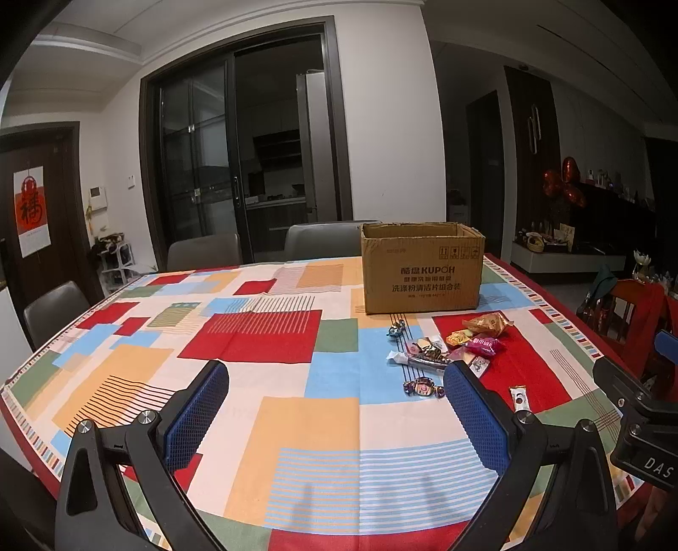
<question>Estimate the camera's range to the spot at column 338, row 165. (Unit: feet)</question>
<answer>approx. 4.7 feet</answer>
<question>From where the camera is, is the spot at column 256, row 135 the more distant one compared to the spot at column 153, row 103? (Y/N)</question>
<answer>Y</answer>
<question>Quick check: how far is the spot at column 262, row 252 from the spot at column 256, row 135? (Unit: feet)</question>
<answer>approx. 5.7 feet</answer>
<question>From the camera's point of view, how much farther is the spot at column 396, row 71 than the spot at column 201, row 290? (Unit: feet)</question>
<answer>approx. 1.4 feet</answer>
